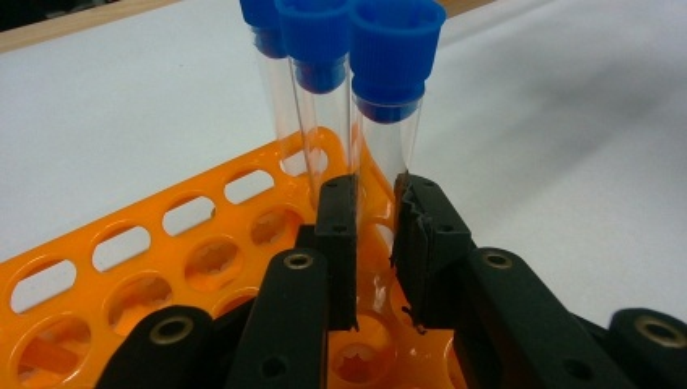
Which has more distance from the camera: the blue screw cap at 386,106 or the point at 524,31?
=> The point at 524,31 is the more distant one.
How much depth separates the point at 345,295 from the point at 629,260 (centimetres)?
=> The point at 629,260 is farther by 8.0 centimetres.
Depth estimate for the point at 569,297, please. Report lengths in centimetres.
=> 14.9 centimetres from the camera.
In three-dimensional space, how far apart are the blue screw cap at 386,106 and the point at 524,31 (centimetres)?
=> That's roughly 29.3 centimetres.
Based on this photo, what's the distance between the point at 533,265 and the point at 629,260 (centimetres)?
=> Roughly 4.4 centimetres.
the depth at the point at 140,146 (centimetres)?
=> Somewhere near 21.1 centimetres.
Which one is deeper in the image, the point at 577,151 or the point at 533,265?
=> Looks like the point at 577,151.
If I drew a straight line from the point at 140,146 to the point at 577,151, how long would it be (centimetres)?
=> About 25.8 centimetres.
